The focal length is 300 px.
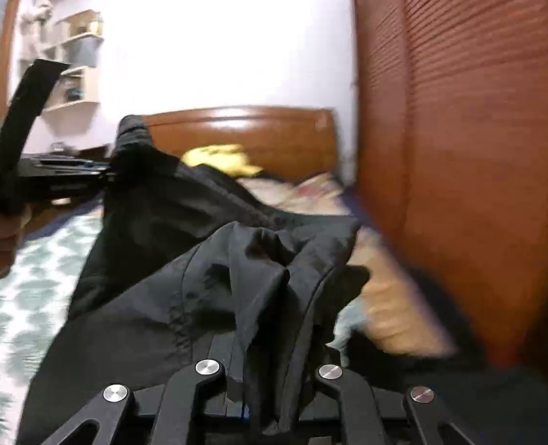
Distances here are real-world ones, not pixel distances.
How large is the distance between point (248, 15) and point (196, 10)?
15.80 inches

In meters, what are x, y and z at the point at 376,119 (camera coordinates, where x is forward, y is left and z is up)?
(1.309, -0.489, 0.494)

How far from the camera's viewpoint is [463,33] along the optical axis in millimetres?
498

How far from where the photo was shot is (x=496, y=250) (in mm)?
476

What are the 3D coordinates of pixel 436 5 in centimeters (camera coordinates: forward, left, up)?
(58.2, -45.9, 61.2)

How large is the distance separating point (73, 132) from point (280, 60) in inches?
69.94

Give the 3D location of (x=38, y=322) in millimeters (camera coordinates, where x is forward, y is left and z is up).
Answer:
(487, 525, -219)

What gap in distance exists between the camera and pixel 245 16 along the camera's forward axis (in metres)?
1.788

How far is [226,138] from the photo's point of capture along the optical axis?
195.1cm

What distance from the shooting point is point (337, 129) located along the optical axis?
6.601ft

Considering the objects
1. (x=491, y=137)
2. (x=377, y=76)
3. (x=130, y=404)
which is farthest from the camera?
(x=377, y=76)

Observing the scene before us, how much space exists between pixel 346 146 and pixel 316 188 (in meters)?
0.563

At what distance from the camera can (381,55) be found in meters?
1.153

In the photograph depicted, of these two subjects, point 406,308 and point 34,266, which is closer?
point 406,308

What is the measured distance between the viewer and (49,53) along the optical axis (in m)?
1.646

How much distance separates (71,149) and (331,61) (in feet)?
7.110

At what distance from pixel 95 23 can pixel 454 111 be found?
247.7 centimetres

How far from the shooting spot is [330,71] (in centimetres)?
189.1

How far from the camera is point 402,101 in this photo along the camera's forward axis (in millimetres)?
962

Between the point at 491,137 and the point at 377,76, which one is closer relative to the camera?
the point at 491,137

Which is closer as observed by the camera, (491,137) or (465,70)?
(491,137)

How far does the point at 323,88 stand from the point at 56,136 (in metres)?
2.243

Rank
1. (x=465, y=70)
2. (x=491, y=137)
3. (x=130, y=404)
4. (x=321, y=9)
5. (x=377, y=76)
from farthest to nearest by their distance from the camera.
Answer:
(x=321, y=9) > (x=377, y=76) > (x=465, y=70) > (x=491, y=137) > (x=130, y=404)
